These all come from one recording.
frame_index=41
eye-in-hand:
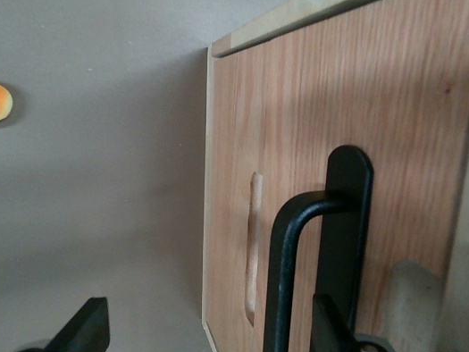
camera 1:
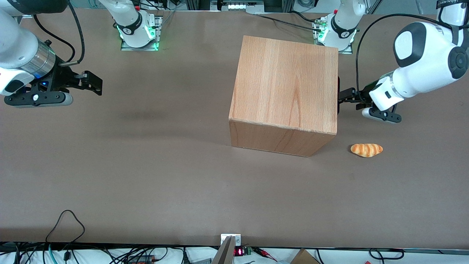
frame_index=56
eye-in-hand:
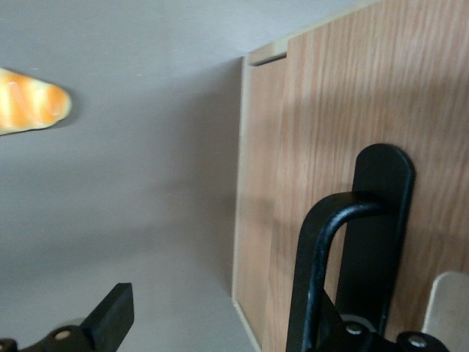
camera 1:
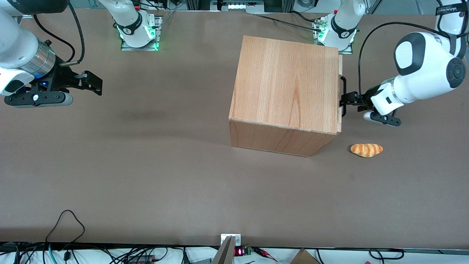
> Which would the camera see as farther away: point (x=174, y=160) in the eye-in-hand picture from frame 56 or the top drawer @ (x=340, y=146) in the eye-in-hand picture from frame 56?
point (x=174, y=160) in the eye-in-hand picture from frame 56
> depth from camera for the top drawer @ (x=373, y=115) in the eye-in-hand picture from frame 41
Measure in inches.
5.3 inches
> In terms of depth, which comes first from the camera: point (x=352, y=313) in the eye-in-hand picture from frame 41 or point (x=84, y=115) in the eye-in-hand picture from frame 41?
point (x=352, y=313) in the eye-in-hand picture from frame 41
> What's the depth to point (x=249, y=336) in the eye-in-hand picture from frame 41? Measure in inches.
10.8 inches
